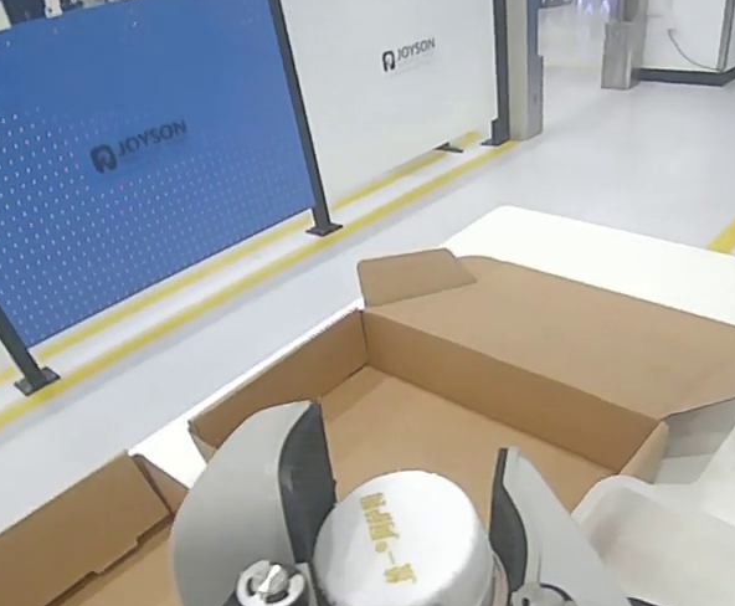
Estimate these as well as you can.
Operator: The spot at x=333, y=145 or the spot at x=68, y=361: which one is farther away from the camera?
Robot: The spot at x=333, y=145 is the farther one.
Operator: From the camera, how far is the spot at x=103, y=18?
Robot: 7.5 ft, roughly.
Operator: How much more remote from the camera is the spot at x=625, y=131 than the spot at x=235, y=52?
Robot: About 3.2 ft further away.
